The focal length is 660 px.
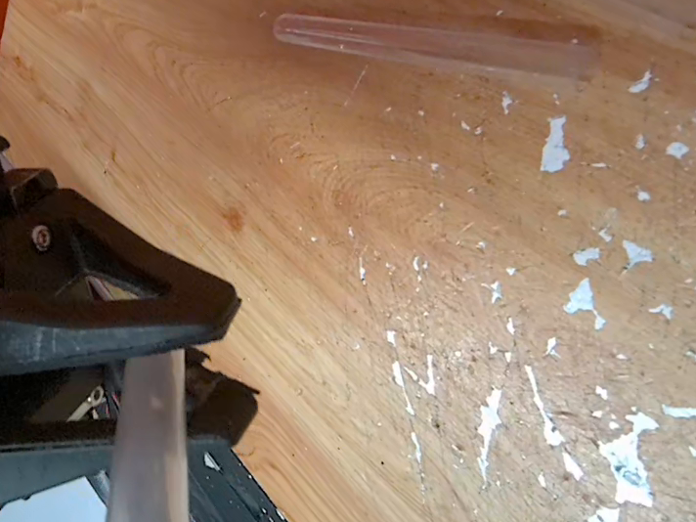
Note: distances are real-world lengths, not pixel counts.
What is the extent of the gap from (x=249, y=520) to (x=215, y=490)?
0.102ft

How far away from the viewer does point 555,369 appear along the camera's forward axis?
293mm

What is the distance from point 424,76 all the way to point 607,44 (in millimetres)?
70

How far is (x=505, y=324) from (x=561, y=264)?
0.104ft

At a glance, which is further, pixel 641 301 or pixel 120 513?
pixel 641 301

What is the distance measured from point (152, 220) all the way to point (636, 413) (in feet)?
0.950

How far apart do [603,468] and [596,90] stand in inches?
5.12

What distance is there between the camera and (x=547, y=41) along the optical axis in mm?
281

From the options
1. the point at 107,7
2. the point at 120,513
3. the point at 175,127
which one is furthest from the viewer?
the point at 107,7

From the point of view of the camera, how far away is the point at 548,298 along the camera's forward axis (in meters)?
0.292

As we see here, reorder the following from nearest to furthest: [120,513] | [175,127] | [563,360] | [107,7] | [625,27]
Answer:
[120,513]
[625,27]
[563,360]
[175,127]
[107,7]

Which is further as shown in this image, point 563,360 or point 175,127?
point 175,127

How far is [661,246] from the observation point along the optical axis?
0.270m

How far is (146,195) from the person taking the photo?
439 mm

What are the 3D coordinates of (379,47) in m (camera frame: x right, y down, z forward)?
(0.011, -0.093, 0.320)

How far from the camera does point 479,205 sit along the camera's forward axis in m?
0.304

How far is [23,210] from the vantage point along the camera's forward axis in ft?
0.573

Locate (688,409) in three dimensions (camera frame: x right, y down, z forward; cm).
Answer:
(10.6, 4.5, 27.0)

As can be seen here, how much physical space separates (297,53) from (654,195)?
0.172 m

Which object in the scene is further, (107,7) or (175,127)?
(107,7)

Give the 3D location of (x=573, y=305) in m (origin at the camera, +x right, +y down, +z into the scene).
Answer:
(0.078, 0.014, 0.288)

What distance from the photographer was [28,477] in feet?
0.523

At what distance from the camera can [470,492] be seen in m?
0.318
